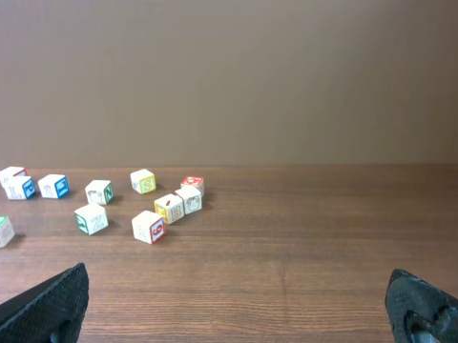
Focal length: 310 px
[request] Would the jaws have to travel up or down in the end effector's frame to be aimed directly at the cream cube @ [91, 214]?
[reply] Move the gripper down.
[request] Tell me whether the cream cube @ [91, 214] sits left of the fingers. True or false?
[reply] True
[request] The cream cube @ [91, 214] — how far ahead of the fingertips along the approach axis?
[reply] That'd be 28.9 centimeters.
